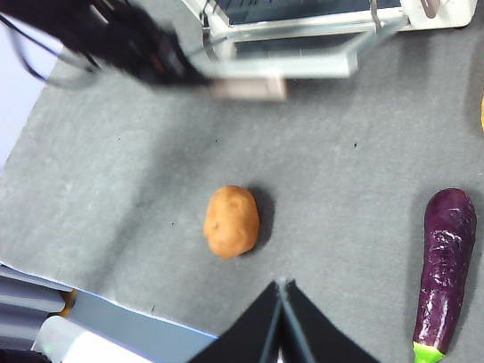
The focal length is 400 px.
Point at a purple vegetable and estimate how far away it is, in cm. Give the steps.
Position in the image: (449, 214)
Endpoints: (436, 361), (453, 188)
Size in pixels = √((453 − 436)² + (361 − 188)²) = 174 px
Real size ≈ 15.3 cm
Depth = focal length × real size ÷ size in pixels = 400 × 15.3 ÷ 174 = 35.2 cm
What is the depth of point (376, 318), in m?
0.395
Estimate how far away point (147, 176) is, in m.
0.630
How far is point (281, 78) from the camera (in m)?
0.413
